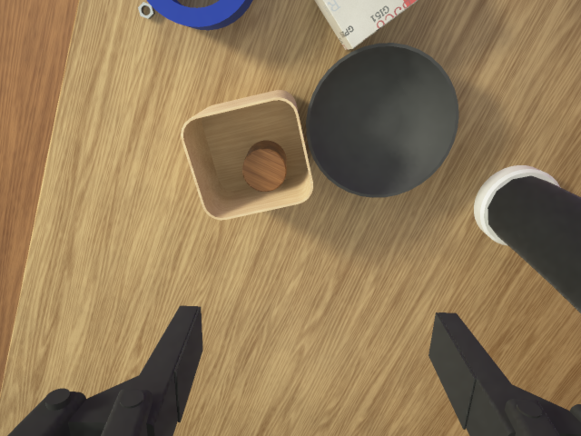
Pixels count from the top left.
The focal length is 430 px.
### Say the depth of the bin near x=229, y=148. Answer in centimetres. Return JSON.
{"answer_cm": 45.7}

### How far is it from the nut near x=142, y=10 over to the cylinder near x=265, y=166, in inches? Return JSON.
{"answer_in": 7.5}

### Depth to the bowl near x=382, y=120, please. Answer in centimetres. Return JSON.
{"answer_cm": 44.7}

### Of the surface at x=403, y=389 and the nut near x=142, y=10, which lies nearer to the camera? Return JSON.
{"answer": "nut near x=142, y=10"}

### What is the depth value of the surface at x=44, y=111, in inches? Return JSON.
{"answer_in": 51.1}

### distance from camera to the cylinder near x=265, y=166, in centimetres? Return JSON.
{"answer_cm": 41.7}

